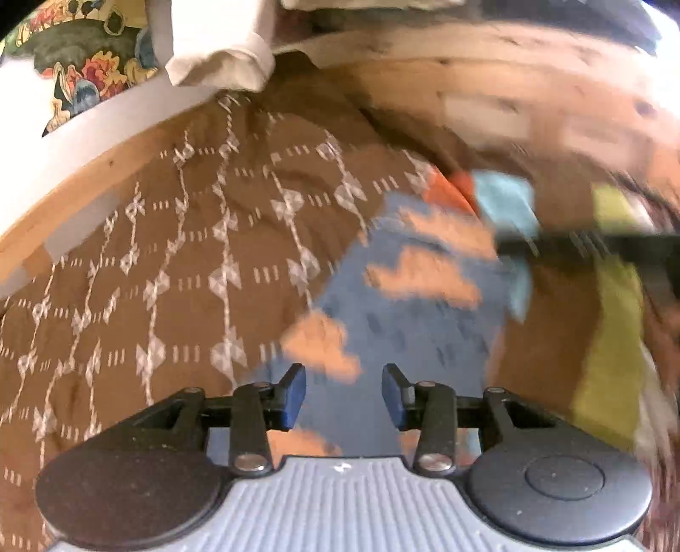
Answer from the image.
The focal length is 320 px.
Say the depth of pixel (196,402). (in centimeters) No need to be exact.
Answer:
About 8 cm
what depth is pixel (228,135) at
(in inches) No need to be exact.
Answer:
About 15 in
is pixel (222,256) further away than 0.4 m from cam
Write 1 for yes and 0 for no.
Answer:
0
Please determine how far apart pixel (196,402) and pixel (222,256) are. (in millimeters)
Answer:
About 234 mm
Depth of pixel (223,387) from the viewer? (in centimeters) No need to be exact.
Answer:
About 23 cm
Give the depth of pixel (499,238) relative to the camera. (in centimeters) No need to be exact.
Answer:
About 25 cm
